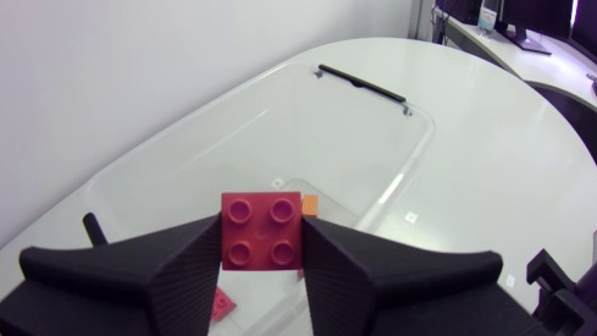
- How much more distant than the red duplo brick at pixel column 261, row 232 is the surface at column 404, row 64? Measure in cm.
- Seen from the camera, the surface at column 404, row 64 lies further off than the red duplo brick at pixel column 261, row 232 by about 58.6 cm.
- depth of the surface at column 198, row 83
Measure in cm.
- The surface at column 198, row 83 has a depth from the camera of 53.9 cm.
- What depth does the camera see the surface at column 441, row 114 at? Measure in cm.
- The estimated depth of the surface at column 441, row 114 from the camera is 53.4 cm.
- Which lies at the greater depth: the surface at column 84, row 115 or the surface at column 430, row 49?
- Of the surface at column 84, row 115 and the surface at column 430, row 49, the more remote from the camera is the surface at column 430, row 49.
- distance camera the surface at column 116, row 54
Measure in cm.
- The estimated depth of the surface at column 116, row 54 from the camera is 36.5 cm.
